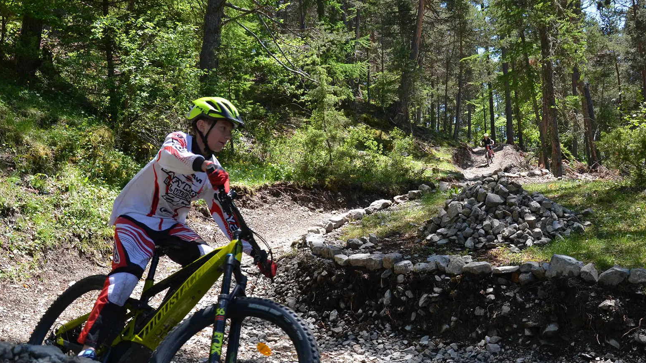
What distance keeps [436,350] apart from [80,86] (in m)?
12.3

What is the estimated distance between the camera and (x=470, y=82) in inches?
1539

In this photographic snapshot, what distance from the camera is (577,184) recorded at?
9.96 m

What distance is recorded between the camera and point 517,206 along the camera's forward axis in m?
7.26

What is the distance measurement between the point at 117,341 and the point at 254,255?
44.8 inches

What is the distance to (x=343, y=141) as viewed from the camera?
14742 millimetres

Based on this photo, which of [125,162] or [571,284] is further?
[125,162]

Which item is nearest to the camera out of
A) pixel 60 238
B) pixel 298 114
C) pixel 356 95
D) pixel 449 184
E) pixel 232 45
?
pixel 60 238

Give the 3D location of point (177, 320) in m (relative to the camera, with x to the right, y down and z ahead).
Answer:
(-1.00, 0.95, 3.50)

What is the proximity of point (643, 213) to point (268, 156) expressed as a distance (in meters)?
10.6

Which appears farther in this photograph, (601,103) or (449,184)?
(601,103)

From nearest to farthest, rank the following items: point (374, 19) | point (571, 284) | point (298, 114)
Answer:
point (571, 284) < point (298, 114) < point (374, 19)

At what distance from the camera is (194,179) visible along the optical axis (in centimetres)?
372

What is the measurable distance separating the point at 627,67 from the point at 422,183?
25.6 meters

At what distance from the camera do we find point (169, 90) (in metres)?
12.0

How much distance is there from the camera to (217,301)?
10.6ft

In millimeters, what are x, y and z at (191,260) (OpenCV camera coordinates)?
(-981, 593, 3830)

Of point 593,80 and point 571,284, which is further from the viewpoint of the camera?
point 593,80

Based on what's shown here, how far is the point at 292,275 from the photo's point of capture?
7.30m

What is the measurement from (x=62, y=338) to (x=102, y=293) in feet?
2.77

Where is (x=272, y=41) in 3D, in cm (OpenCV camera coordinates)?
(-190, -533, 1924)

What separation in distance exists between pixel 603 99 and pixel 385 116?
18.0 meters

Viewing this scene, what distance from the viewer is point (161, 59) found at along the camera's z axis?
1219cm
